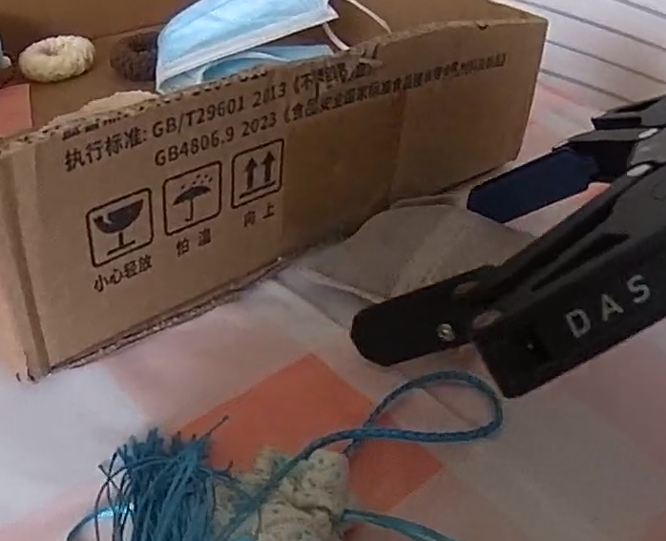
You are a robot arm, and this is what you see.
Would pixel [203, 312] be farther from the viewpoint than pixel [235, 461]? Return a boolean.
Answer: True
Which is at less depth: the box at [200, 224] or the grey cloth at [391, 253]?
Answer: box
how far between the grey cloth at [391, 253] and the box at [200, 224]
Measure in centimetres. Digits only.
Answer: 8.2
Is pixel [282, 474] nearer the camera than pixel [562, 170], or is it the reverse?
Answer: pixel [282, 474]
